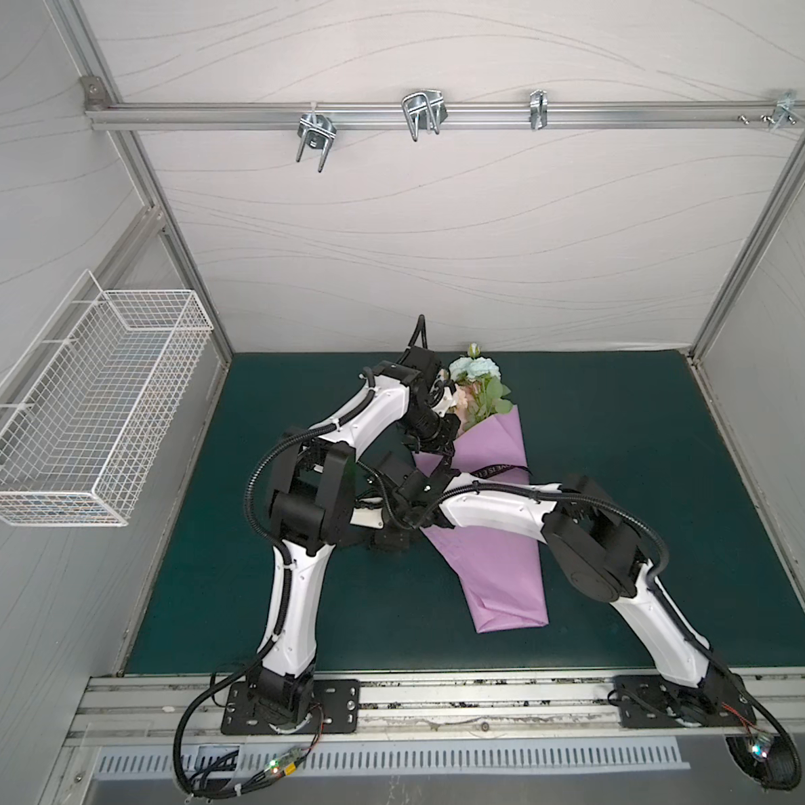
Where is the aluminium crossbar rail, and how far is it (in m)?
(103, 116), 0.789 m
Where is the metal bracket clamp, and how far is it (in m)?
(539, 115), 0.801 m
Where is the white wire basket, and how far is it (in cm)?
(98, 424), 70.6 cm
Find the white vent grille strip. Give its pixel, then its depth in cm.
(318, 760), 71.2 cm
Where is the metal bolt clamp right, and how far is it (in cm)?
(784, 106), 78.3 cm
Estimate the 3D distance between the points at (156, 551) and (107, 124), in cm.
75.8
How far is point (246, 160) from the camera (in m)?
0.901
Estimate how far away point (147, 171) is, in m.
0.893
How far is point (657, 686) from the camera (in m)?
0.767
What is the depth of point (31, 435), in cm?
63.7
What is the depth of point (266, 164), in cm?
90.8
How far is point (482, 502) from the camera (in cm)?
65.0
